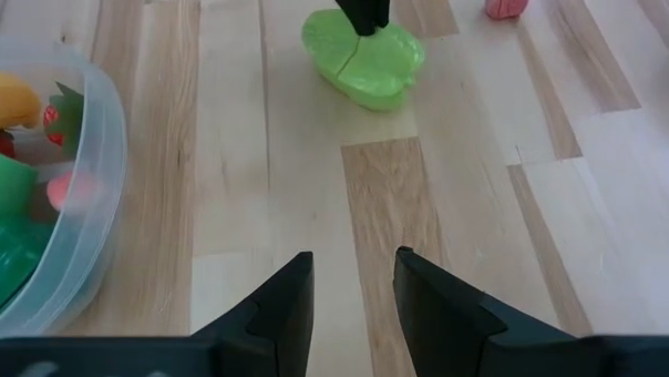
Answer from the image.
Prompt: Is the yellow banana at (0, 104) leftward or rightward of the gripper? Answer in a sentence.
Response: From the hand's current position, the yellow banana at (0, 104) is to the left.

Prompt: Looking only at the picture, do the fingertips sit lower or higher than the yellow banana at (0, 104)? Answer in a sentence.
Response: In the picture, the fingertips appear lower than the yellow banana at (0, 104).

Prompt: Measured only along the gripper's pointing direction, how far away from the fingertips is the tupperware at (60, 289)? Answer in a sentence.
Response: The gripper's remaining advance to be level with the tupperware at (60, 289) is 2.9cm.

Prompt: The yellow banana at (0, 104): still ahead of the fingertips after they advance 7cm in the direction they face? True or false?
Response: True.

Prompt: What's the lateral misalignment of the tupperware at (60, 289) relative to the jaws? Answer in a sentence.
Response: Seen from the wrist camera, the tupperware at (60, 289) is offset from the fingertips by 11.7cm left.

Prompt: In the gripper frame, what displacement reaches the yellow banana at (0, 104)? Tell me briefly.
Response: It's 17.5cm left, 4.1cm up and 9.3cm forward in the gripper's frame.

